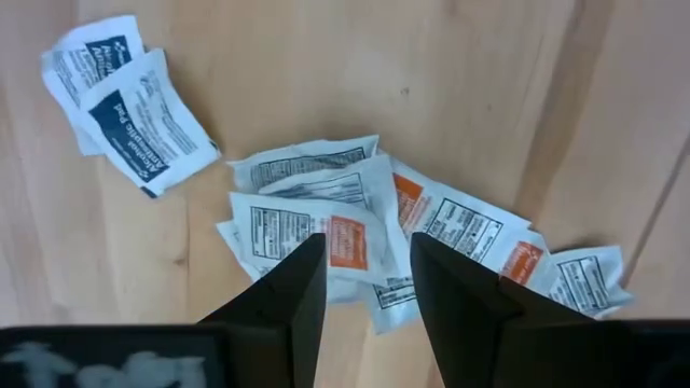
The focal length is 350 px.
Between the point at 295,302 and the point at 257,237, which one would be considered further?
the point at 257,237

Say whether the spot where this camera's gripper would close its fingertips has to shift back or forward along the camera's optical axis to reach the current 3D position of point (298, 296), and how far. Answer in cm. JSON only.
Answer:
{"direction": "back", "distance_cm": 4.2}

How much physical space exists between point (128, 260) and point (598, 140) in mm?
215

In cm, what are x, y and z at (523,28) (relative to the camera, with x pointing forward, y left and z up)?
(11.4, -6.0, 5.5)

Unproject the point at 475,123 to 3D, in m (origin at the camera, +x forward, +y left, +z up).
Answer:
(0.127, -0.048, 0.026)

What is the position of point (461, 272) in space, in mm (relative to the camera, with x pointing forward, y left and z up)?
(77, -26, -17)

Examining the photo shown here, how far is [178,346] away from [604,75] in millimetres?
141

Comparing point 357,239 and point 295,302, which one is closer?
point 295,302

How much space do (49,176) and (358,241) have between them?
158 mm

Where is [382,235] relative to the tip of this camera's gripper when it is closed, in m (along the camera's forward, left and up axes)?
(0.027, -0.005, 0.003)

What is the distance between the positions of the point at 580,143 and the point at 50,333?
14.7 centimetres

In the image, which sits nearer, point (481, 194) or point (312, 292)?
point (312, 292)

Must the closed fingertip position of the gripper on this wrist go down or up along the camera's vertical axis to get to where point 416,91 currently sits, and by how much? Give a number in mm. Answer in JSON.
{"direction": "up", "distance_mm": 56}

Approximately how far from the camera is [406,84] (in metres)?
0.127

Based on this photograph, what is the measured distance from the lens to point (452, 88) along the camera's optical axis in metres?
0.124

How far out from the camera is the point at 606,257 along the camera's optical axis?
0.418 feet

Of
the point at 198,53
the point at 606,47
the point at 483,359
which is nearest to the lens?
the point at 483,359

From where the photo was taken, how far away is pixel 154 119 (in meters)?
0.140

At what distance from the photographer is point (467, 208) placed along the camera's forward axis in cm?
12.9

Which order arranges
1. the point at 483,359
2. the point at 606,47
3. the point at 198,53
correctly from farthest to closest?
the point at 198,53, the point at 606,47, the point at 483,359

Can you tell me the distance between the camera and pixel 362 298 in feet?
0.483

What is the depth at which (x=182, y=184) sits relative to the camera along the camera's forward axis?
0.156m

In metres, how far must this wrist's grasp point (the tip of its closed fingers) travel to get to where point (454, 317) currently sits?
0.037

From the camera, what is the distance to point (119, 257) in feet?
0.589

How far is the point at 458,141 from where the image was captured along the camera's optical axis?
0.427 ft

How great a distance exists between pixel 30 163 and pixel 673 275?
0.937ft

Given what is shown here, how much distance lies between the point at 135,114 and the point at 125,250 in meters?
0.076
